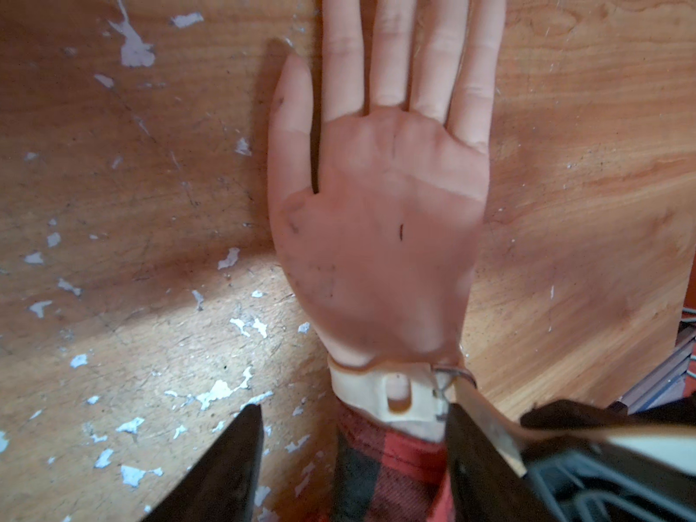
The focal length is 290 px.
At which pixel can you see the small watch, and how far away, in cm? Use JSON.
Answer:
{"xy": [398, 393], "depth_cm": 12.4}

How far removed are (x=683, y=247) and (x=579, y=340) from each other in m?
0.207

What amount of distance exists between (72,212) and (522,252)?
252 mm

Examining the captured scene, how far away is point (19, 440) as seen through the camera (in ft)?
0.369

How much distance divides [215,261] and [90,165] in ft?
0.168

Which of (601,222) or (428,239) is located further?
(601,222)

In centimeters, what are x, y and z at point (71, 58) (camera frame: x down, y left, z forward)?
(-6.1, 8.8, 9.3)

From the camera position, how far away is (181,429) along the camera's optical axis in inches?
5.44

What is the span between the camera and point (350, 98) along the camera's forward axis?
0.407 ft

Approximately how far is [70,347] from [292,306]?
8.5 centimetres

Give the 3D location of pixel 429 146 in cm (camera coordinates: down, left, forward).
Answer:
(-4.6, -3.5, 12.2)

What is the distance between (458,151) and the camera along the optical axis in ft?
0.407

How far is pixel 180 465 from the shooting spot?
14.2 centimetres

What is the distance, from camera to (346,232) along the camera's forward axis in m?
0.123

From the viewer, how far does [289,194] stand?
0.401 ft

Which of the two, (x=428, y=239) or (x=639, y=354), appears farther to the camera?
(x=639, y=354)

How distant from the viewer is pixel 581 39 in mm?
189

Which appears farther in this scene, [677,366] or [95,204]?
[677,366]
